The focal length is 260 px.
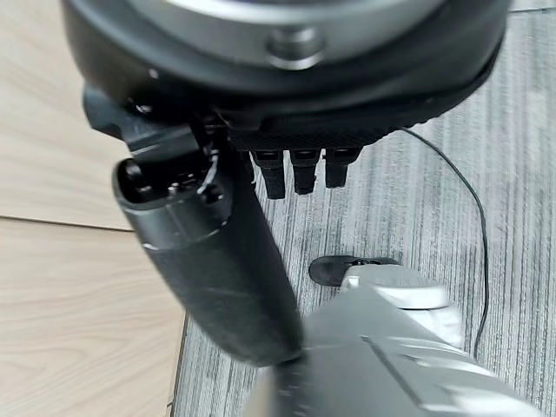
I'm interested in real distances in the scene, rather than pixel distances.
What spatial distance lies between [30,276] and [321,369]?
45.2 centimetres

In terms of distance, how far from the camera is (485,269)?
21.00 inches

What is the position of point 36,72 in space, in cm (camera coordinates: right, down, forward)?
(-31.8, -19.2, 34.2)

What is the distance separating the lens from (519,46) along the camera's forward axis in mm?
546

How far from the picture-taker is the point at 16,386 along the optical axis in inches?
14.03

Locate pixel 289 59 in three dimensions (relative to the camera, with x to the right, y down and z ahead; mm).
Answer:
(2, -27, 45)

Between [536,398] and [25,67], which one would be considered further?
[536,398]

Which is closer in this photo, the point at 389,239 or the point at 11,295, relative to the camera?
the point at 11,295

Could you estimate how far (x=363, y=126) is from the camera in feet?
0.21

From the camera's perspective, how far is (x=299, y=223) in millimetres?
639

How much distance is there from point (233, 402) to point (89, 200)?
1.867 feet

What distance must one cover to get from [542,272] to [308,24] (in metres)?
0.72

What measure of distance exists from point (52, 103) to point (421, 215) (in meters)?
0.69

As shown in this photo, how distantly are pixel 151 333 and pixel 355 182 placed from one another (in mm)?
599

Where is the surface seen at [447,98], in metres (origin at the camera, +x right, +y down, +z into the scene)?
(0.042, -0.029, 0.063)

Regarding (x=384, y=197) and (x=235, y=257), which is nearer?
(x=235, y=257)

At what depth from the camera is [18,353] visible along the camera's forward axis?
1.175 ft

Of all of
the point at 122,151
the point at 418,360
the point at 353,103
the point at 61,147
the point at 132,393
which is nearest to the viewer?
the point at 353,103

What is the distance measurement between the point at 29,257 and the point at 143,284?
0.23 m

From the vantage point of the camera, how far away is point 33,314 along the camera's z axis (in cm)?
37.4

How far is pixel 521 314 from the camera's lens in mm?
513

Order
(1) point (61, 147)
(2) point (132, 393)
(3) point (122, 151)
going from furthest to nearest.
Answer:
(2) point (132, 393), (3) point (122, 151), (1) point (61, 147)

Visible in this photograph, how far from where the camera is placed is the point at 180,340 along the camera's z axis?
718mm
